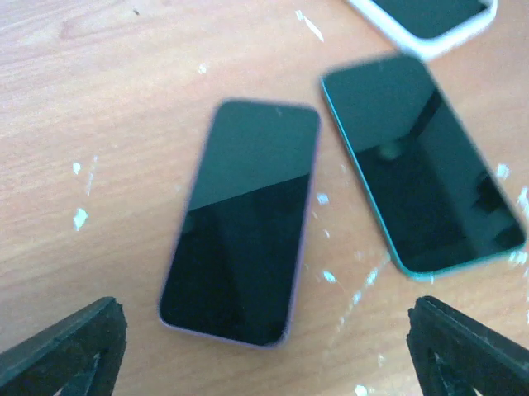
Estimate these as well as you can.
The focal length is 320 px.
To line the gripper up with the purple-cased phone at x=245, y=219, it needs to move 0.5 inches left.
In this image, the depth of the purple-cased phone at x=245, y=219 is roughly 7.3 inches.
